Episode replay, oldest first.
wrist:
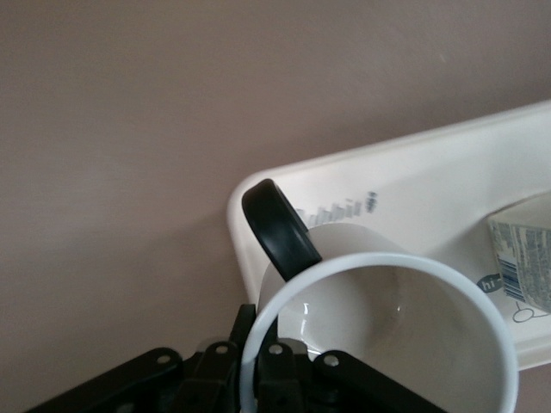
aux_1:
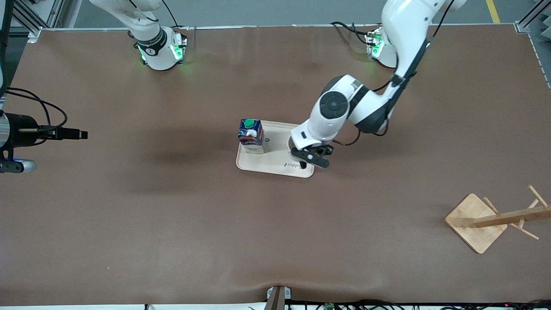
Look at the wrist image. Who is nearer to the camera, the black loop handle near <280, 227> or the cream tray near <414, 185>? the black loop handle
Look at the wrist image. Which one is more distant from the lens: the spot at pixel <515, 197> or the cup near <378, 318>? the spot at pixel <515, 197>
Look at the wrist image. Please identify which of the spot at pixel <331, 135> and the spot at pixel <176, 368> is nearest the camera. the spot at pixel <176, 368>
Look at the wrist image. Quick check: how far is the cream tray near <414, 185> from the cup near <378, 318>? 11 cm
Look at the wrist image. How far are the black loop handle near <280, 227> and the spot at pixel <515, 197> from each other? 25 cm
